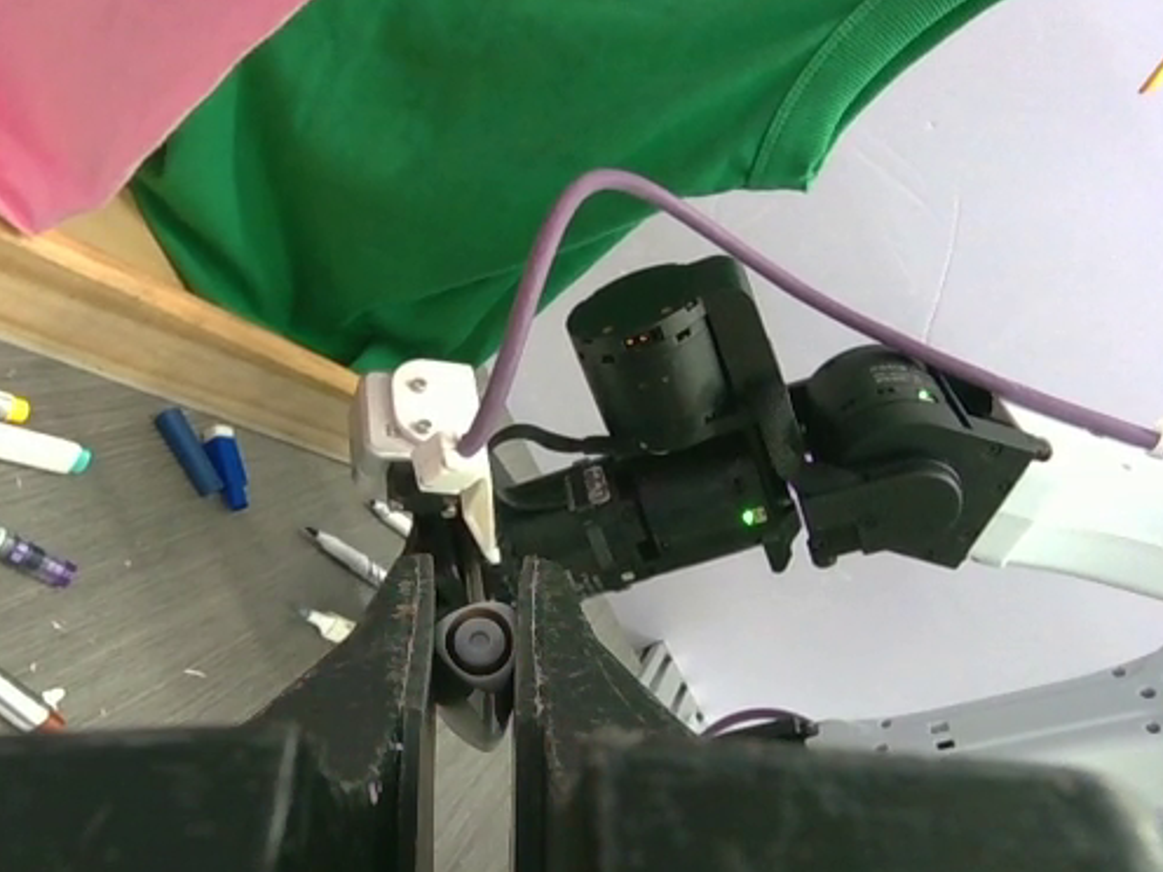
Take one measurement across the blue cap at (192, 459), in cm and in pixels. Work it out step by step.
Actual size ≈ 4.1 cm
Endpoints: (165, 410), (210, 493)
Size in the image = √((210 - 165)² + (493 - 410)²) = 94 px
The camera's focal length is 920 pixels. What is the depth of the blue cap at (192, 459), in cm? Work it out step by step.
Depth = focal length · actual size / size in the image = 920 · 4.1 / 94 = 40.1 cm
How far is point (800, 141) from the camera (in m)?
0.363
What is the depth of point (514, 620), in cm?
11.3
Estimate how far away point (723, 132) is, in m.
0.369
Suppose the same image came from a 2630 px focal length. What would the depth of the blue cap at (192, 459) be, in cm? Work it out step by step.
Depth = focal length · actual size / size in the image = 2630 · 4.1 / 94 = 114.7 cm
